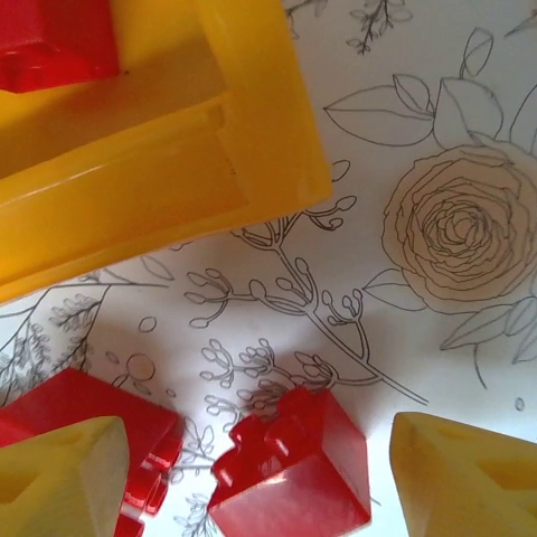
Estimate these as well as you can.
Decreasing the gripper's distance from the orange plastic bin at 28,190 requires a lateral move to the left.
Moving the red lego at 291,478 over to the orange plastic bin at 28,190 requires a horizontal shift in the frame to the left.
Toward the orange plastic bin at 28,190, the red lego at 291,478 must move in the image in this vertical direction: up.
